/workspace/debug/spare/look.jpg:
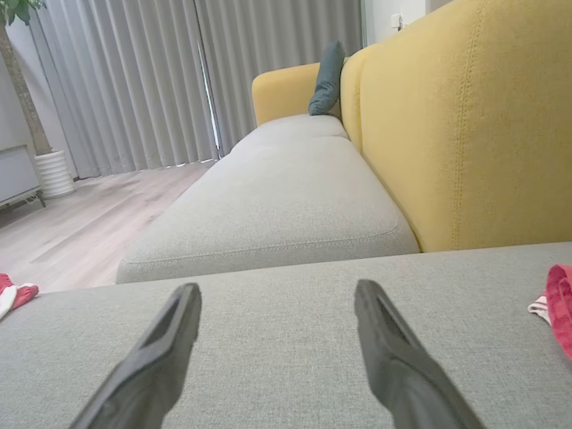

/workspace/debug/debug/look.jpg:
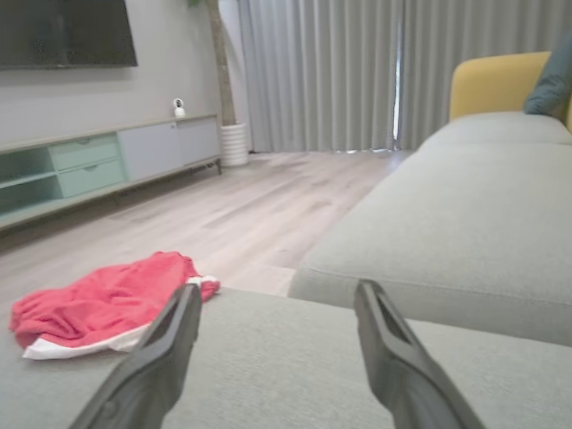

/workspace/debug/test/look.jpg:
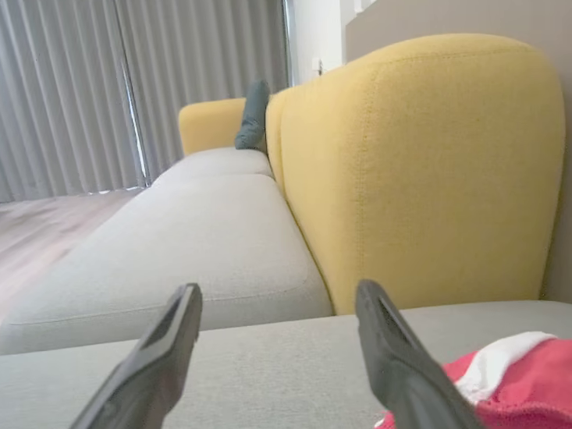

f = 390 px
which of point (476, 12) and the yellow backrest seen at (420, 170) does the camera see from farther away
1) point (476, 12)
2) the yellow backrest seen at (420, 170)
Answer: 1
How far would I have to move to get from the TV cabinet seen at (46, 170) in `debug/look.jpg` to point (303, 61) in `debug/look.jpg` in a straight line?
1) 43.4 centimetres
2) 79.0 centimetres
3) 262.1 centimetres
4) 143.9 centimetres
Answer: 3
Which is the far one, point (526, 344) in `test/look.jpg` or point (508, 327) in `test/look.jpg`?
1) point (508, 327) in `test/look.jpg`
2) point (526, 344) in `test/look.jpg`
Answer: 1
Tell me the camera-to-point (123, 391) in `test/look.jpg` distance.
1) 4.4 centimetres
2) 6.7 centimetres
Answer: 2
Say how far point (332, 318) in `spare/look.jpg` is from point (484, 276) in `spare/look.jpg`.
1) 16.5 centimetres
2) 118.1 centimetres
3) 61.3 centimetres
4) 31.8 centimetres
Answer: 1
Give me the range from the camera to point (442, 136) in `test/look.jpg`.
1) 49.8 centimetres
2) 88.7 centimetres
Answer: 1
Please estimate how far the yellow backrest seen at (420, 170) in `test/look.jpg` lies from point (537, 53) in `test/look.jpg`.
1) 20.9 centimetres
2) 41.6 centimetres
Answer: 1
